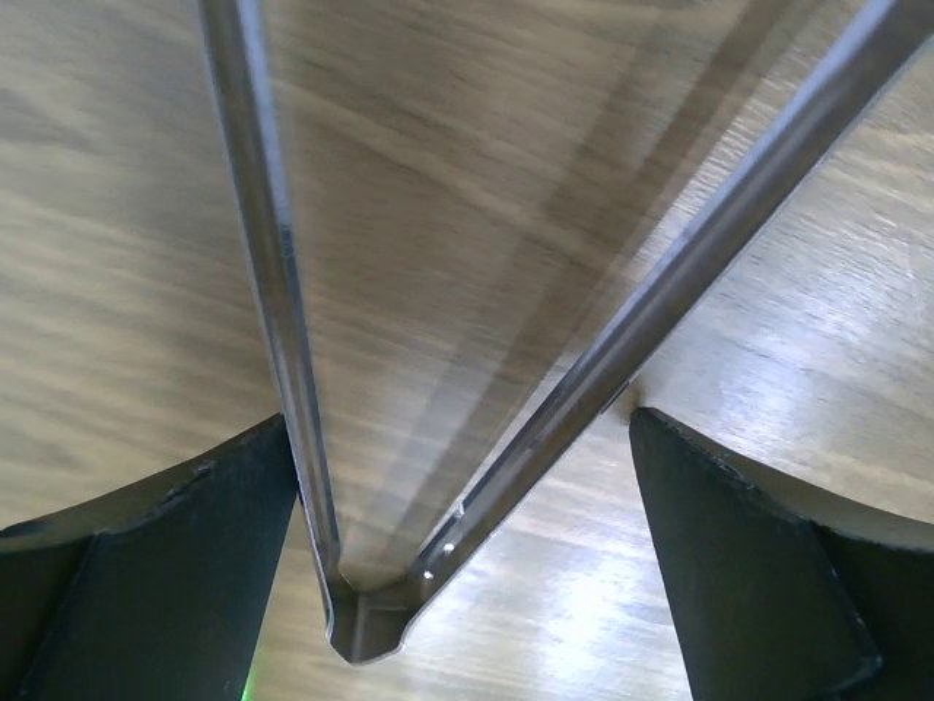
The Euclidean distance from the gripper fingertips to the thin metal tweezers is 3.4 in.
